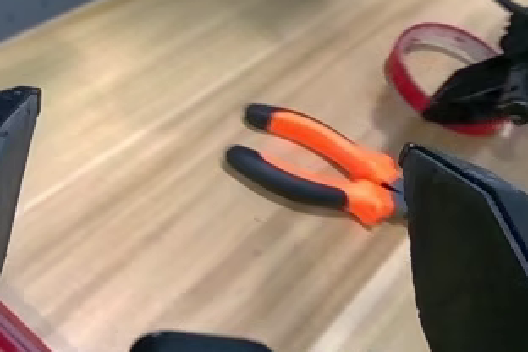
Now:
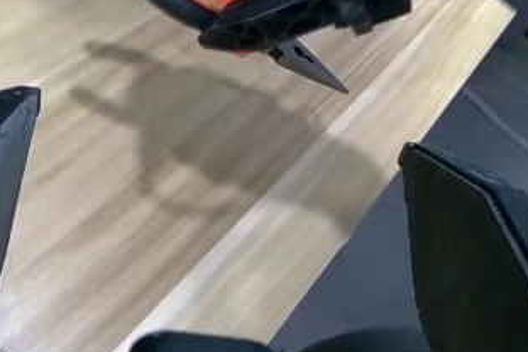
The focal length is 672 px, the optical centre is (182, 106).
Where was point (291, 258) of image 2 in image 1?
hidden
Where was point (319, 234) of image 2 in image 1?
hidden
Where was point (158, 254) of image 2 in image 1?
[279, 322]
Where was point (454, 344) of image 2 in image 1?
on the gripper
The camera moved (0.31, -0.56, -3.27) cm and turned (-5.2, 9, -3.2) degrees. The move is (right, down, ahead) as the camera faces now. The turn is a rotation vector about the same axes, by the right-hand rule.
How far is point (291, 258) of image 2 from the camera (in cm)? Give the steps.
Match in image 1: hidden, so can't triangulate
Depth by eye ≈ 37.0 cm
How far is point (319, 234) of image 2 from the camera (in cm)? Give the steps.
Match in image 1: hidden, so can't triangulate
Depth by eye ≈ 38.7 cm
